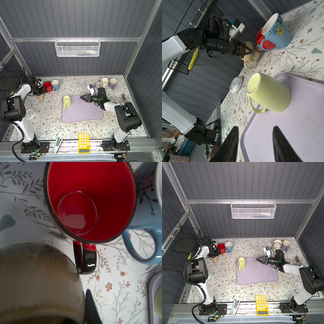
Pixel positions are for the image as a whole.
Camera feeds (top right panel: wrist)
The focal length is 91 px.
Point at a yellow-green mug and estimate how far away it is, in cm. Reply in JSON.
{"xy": [269, 93], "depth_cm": 21.4}
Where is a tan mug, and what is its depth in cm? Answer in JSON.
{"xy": [251, 57], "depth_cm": 46.1}
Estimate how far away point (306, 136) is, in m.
0.180
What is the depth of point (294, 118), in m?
0.214
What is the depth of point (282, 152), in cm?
6.4
